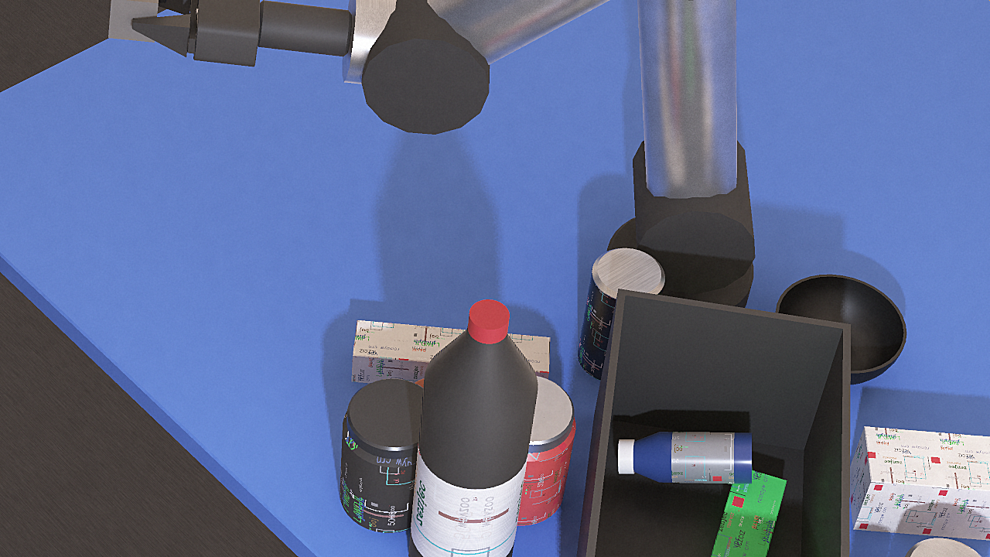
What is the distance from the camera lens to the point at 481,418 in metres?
1.460

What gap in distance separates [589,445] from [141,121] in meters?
0.598

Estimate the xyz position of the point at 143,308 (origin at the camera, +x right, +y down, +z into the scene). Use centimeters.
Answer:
(-33.0, 2.8, 182.4)

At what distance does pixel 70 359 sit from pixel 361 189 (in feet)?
3.610

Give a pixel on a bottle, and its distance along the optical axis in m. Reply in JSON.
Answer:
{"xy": [689, 457], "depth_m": 1.665}

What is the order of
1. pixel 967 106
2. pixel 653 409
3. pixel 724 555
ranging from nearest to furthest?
pixel 724 555, pixel 653 409, pixel 967 106

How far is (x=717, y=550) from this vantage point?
1639mm

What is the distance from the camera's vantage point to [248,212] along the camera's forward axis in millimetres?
1921

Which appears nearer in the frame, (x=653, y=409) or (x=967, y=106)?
(x=653, y=409)

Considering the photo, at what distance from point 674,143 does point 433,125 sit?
21.3 centimetres

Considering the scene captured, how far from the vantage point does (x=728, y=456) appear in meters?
1.660

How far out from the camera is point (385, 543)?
5.461 feet

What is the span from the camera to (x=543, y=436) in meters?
1.609

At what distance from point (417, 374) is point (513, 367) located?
32.4 centimetres

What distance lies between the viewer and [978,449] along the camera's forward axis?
5.571ft

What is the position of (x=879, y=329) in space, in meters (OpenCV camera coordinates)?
(0.368, 0.049, 1.855)

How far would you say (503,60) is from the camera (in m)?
2.110

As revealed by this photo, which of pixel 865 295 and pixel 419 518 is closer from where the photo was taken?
pixel 419 518
